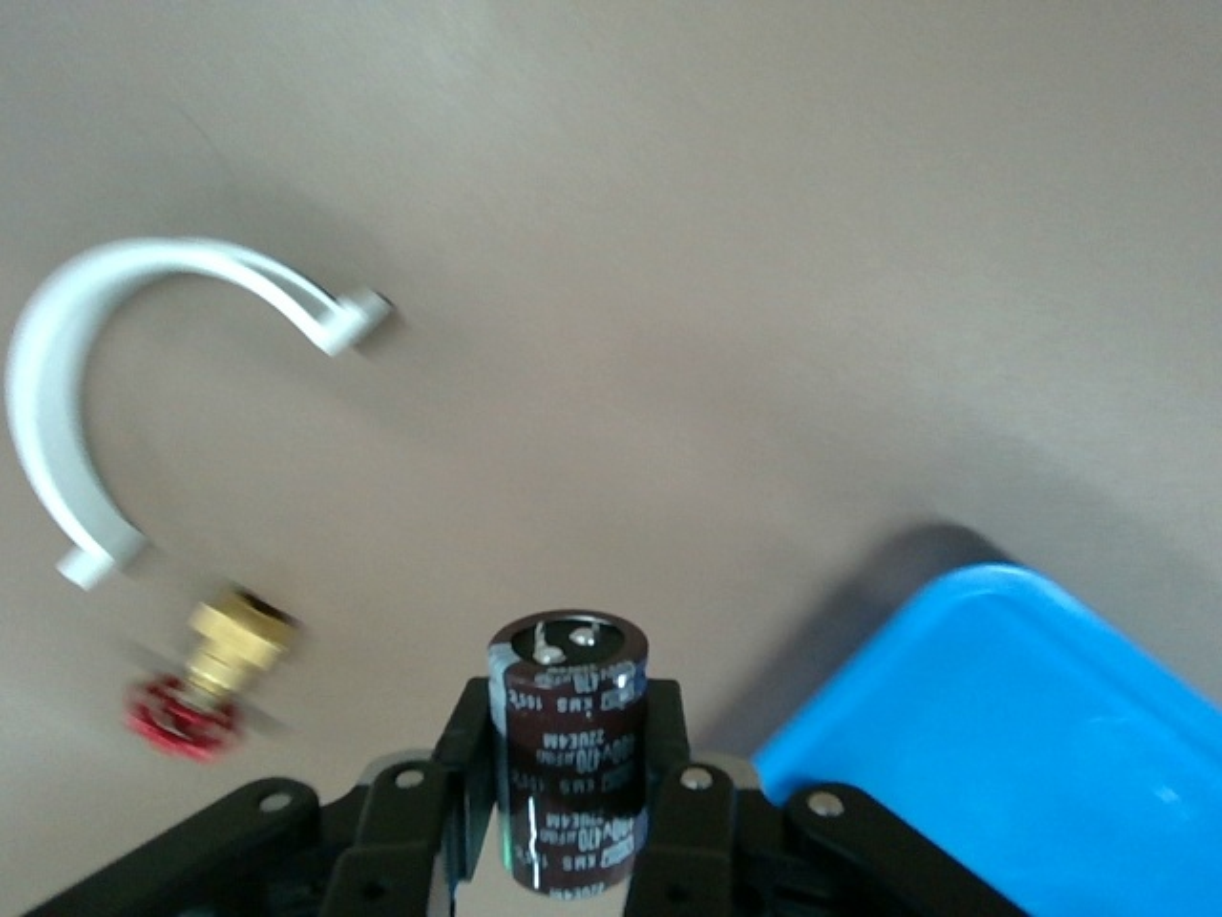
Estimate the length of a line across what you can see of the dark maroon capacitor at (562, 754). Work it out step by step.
Actual span ≈ 2.6 cm
Endpoints: (499, 754), (642, 754)
Apparent span = 642 - 499 = 143 px
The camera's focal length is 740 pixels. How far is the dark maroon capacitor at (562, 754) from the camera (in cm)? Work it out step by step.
Depth = focal length × actual span / apparent span = 740 × 2.6 / 143 = 13.5 cm
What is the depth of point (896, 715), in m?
0.36
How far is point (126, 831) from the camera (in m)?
0.41
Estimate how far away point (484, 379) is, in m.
0.32
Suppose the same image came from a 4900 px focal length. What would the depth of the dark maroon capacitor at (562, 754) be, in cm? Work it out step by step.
Depth = focal length × actual span / apparent span = 4900 × 2.6 / 143 = 89.1 cm
